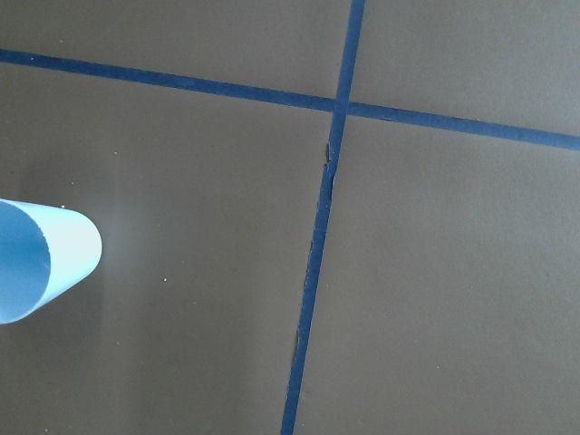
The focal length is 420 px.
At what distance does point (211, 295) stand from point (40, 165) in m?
0.17

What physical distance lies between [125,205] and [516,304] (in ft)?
1.04

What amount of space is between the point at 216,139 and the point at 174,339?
0.537 ft

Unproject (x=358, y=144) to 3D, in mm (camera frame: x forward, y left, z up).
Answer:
(324, -52, 55)

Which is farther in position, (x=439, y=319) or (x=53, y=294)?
(x=439, y=319)

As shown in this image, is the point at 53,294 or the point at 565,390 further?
the point at 565,390

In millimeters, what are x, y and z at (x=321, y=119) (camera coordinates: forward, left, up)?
(323, -23, 75)

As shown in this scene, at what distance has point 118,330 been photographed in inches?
13.34

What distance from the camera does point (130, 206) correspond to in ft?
1.09

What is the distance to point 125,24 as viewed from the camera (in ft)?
1.06

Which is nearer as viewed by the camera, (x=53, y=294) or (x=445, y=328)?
(x=53, y=294)

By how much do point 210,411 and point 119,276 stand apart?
0.13 metres

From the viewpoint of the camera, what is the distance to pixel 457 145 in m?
0.32

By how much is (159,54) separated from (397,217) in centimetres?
22.4

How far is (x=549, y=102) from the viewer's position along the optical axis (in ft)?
1.04

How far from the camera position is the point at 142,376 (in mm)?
340

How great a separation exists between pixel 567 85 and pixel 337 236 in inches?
8.18

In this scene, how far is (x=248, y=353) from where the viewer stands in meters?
0.34

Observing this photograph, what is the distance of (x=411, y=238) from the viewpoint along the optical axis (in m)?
0.33

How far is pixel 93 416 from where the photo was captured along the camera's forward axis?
344mm

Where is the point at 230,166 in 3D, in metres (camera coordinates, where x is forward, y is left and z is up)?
(0.328, 0.047, 0.039)
